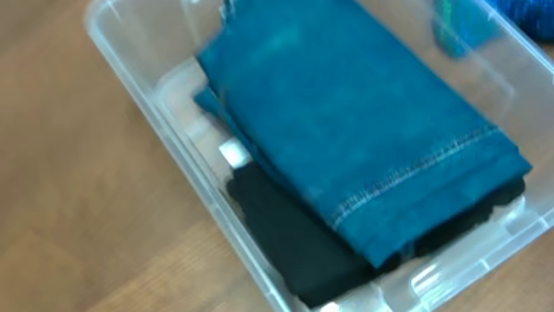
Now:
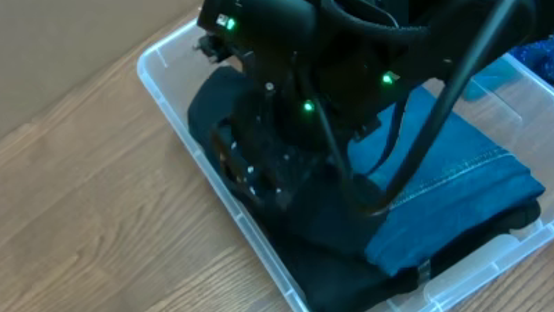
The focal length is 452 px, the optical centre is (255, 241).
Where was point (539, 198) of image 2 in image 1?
[525, 176]
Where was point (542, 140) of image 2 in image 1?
[534, 116]
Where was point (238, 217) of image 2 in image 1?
[213, 205]
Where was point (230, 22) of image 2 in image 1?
moved
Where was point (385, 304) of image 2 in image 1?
[369, 287]
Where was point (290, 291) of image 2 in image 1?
[271, 290]
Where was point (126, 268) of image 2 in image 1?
[90, 246]
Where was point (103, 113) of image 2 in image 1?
[51, 67]
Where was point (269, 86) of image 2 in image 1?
moved
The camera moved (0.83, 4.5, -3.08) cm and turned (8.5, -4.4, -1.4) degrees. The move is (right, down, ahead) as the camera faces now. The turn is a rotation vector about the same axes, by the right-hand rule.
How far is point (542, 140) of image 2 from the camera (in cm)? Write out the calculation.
Match in image 1: (534, 116)
Lens distortion: small
Corrected for the turn = (534, 116) rotated by (-8.5, 4.4, 1.4) degrees = (578, 189)
Shift in y = 189 - 140 = 49 px
Pixels from centre = 189 - 241 = -52 px
Depth = (focal length · move down - pixels from centre · move ahead) / shift = (452 · 4.5 - (-52) · (-3.08)) / 49 = (2034 - 160.16) / 49 = 1873.84 / 49 = 38.2 cm
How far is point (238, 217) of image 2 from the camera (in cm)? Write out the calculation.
Match in image 1: (213, 205)
Lens distortion: small
Corrected for the turn = (213, 205) rotated by (-8.5, 4.4, 1.4) degrees = (248, 272)
Shift in y = 272 - 217 = 55 px
Pixels from centre = 272 - 241 = 31 px
Depth = (focal length · move down - pixels from centre · move ahead) / shift = (452 · 4.5 - 31 · (-3.08)) / 55 = (2034 - (-95.48)) / 55 = 2129.48 / 55 = 38.7 cm
